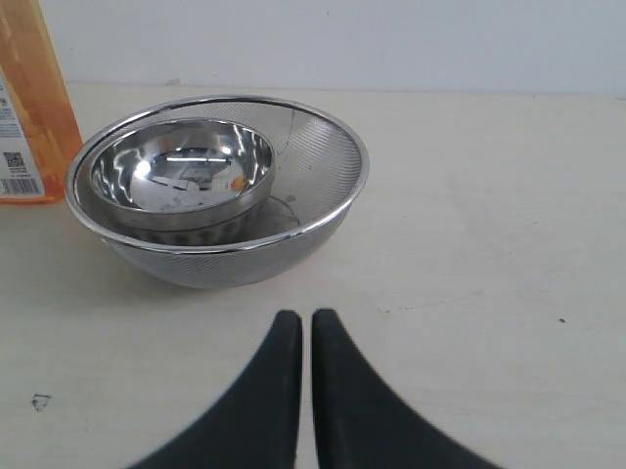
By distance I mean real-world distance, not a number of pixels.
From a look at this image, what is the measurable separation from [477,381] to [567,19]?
0.497 metres

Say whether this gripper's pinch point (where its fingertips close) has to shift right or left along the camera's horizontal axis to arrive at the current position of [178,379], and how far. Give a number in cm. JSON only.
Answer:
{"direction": "left", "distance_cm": 8.2}

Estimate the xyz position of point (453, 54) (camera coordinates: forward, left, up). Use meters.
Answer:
(0.627, -0.183, 0.208)

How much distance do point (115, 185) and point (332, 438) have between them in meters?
0.342

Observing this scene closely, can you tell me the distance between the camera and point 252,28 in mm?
624

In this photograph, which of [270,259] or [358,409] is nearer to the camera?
[358,409]

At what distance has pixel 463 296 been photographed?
14.02 inches

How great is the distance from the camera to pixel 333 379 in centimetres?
8.4

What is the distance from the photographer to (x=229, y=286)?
319mm

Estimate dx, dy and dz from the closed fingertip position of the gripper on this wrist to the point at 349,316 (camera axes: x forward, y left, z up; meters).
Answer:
(0.221, -0.027, -0.040)

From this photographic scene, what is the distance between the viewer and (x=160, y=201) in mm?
373

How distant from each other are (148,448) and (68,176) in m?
0.184

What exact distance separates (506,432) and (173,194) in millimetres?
280

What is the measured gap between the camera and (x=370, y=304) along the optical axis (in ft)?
1.149

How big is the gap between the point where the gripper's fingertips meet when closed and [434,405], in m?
0.197

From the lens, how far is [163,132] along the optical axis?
0.405 m

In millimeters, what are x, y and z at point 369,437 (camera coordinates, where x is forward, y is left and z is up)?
(66, -8, -30)

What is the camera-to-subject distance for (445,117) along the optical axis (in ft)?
1.967

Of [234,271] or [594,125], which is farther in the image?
[594,125]

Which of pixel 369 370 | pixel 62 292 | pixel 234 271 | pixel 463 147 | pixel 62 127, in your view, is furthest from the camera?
pixel 463 147

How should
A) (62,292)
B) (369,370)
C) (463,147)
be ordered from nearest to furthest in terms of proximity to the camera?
(369,370), (62,292), (463,147)

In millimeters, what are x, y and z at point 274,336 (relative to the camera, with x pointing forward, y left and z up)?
(100, 8, -25)

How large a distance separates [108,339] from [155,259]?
0.080m

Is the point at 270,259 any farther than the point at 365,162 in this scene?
No

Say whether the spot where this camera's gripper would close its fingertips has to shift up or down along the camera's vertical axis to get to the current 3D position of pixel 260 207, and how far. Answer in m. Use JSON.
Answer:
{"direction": "up", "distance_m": 0.038}

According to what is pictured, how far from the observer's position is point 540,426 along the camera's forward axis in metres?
0.275

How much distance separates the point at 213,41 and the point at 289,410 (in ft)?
2.076
